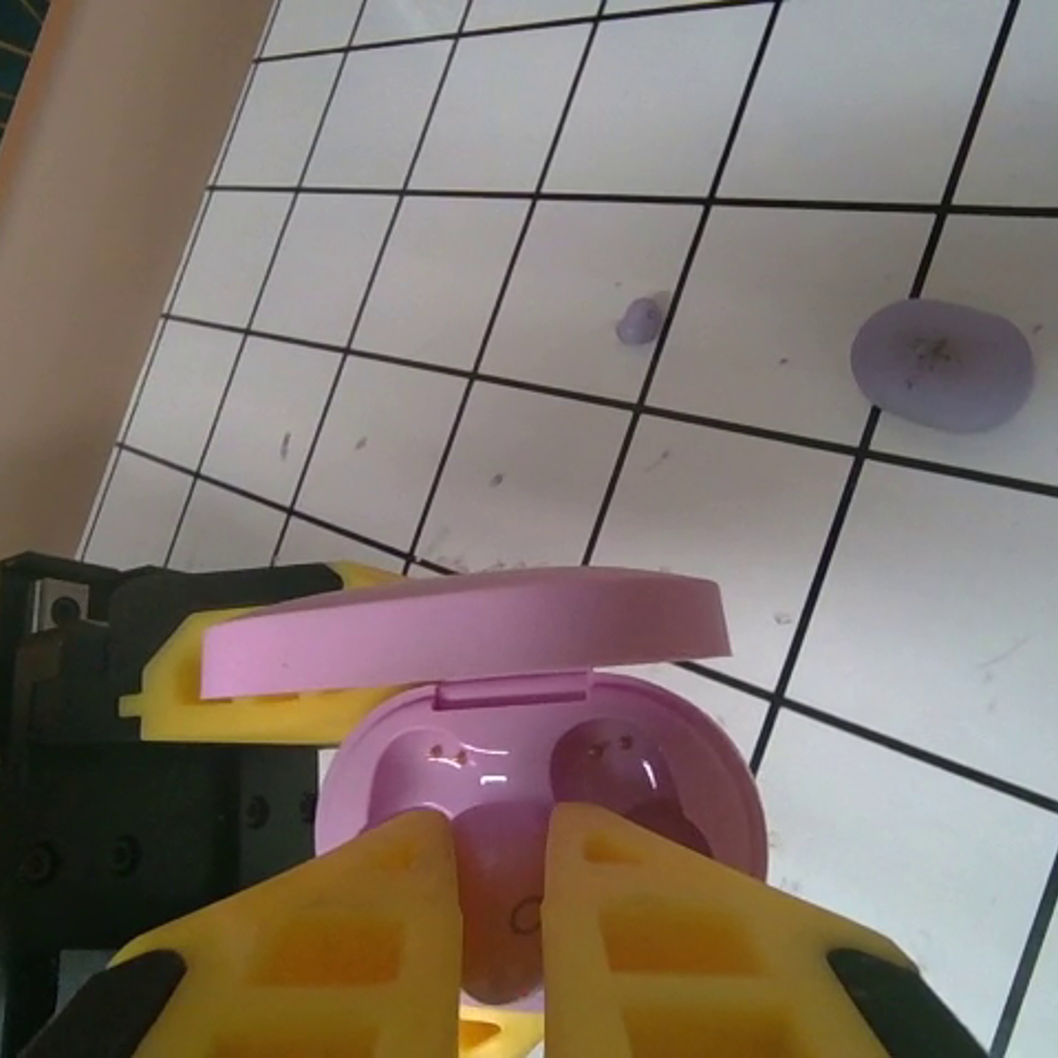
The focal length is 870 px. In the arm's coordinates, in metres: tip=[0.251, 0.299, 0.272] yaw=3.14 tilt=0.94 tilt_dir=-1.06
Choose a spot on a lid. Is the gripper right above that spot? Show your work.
Lid: at (514, 622)
Where the gripper would land: (927, 826)
Gap right in the image ≈ 0.015 m (as if seen from straight overhead; perspective puts the point's pixel left of the landing spot)
Gap up in the image ≈ 0.021 m
Image right, in the arm's axes = (cos(yaw), sin(yaw)) = (cos(3.14), sin(3.14)) = (-1.000, 0.002)
Image up, in the arm's axes = (-sin(yaw), cos(yaw)) = (-0.002, -1.000)
Move = gap right × image right + gap up × image up = 0.015 × (-1.000, 0.002) + 0.021 × (-0.002, -1.000) = (-0.015, -0.021) m
Goal = tip + move = (0.251, 0.299) + (-0.015, -0.021) = (0.236, 0.278) m
Distance to move = √((-0.015)² + (-0.021)²) = 0.026 m
Lined up (within 0.02 m)? 0.026 ≥ 0.02, so no
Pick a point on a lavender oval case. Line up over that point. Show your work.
Lavender oval case: at (946, 364)
Where the gripper would land: (927, 826)
Gap right in the image ≈ 0.037 m
Gap up in the image ≈ 0.150 m
Image right, in the arm's axes = (cos(yaw), sin(yaw)) = (cos(3.14), sin(3.14)) = (-1.000, 0.002)
Image up, in the arm's axes = (-sin(yaw), cos(yaw)) = (-0.002, -1.000)
Move = gap right × image right + gap up × image up = 0.037 × (-1.000, 0.002) + 0.150 × (-0.002, -1.000) = (-0.037, -0.150) m
Goal = tip + move = (0.251, 0.299) + (-0.037, -0.150) = (0.214, 0.149) m
Distance to move = √((-0.037)² + (-0.150)²) = 0.154 m
Already lined up (within 0.02 m)? 0.154 ≥ 0.02, so no
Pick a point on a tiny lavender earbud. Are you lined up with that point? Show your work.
Tiny lavender earbud: at (642, 320)
Where the gripper would land: (927, 826)
Gap right in the image ≈ -0.079 m
Gap up in the image ≈ 0.219 m
Image right, in the arm's axes = (cos(yaw), sin(yaw)) = (cos(3.14), sin(3.14)) = (-1.000, 0.002)
Image up, in the arm's axes = (-sin(yaw), cos(yaw)) = (-0.002, -1.000)
Move = gap right × image right + gap up × image up = -0.079 × (-1.000, 0.002) + 0.219 × (-0.002, -1.000) = (0.079, -0.219) m
Goal = tip + move = (0.251, 0.299) + (0.079, -0.219) = (0.330, 0.080) m
Distance to move = √(0.079² + (-0.219)²) = 0.233 m
Lined up (within 0.02 m)? 0.233 ≥ 0.02, so no
